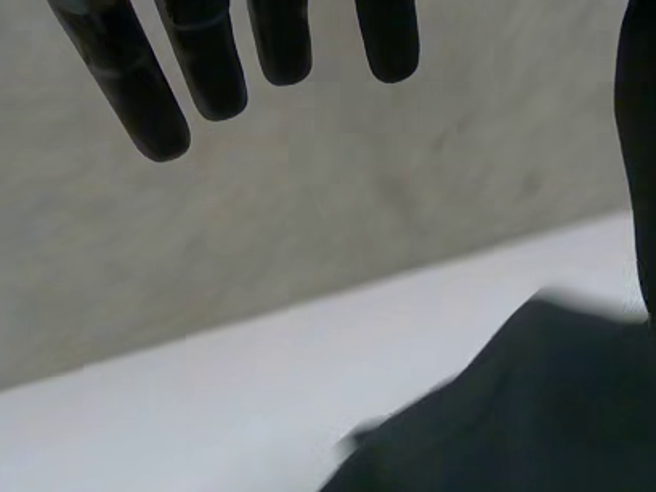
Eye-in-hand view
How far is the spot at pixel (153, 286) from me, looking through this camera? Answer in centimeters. 72.3cm or so.
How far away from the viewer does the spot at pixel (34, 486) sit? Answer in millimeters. Maybe 541mm.
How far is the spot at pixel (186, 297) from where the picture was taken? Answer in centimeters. About 73.2cm.
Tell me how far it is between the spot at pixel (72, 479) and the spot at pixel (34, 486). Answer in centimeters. About 3.3cm, straight-line.
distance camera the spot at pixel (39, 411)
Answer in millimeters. Somewhere near 655mm.
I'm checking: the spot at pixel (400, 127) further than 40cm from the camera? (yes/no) Yes
